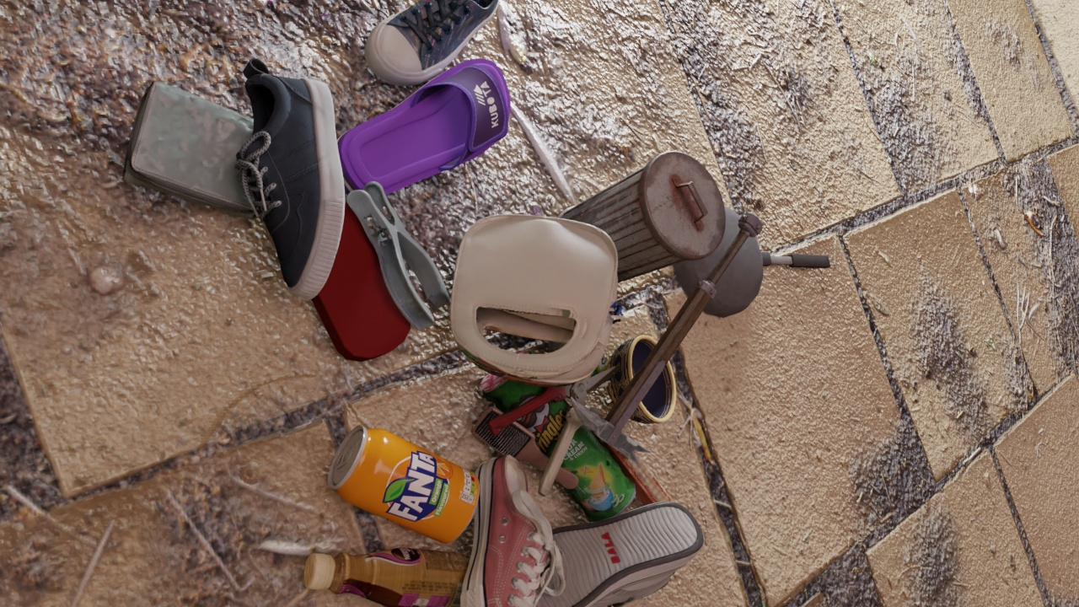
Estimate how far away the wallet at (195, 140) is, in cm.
76.3
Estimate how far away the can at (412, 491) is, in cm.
79.2
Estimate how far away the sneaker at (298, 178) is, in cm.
74.0
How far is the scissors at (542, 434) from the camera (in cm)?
86.6
